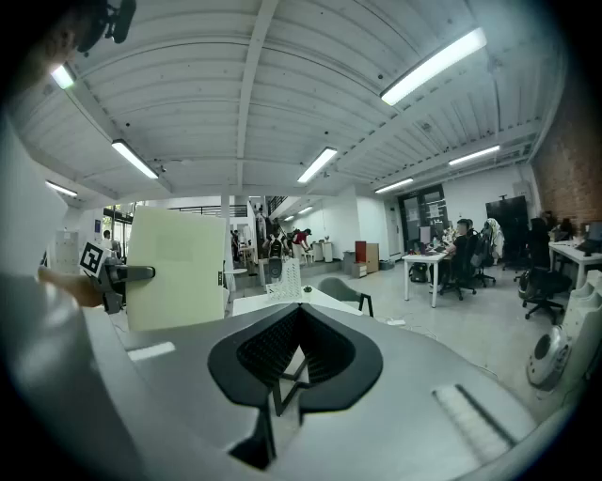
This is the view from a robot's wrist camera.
Checking: how far is the spot at (261, 264) from my camera right now? (in metres)
Answer:
I'd estimate 3.41 metres.
What is the distance between the camera and the spot at (387, 117)? (in metres)
Answer:
Maybe 1.57 metres.
between the spot at (412, 131) and the folder at (173, 267) which is further from camera
Answer:
The spot at (412, 131) is the more distant one.
Compare the depth of the spot at (415, 270) and the spot at (372, 132); which is closer to the camera?
Answer:
The spot at (372, 132) is nearer the lens.
